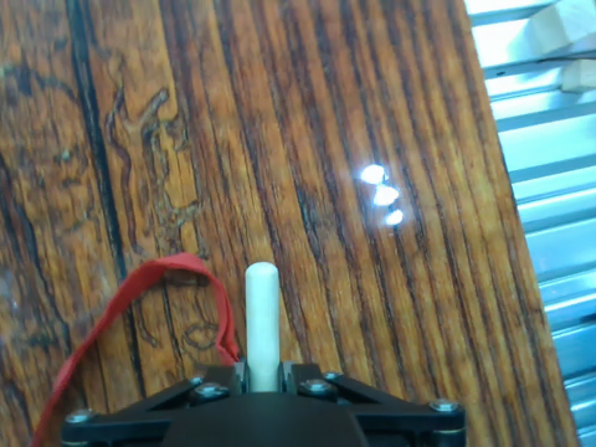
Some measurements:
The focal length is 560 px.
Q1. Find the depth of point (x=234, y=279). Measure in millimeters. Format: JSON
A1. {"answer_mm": 380}

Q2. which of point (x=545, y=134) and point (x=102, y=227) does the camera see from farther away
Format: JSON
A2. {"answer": "point (x=545, y=134)"}

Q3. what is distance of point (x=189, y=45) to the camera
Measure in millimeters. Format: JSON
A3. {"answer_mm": 371}

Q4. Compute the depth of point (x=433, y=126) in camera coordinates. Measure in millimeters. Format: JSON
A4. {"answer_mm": 408}

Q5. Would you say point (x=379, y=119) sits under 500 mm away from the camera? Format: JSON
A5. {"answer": true}

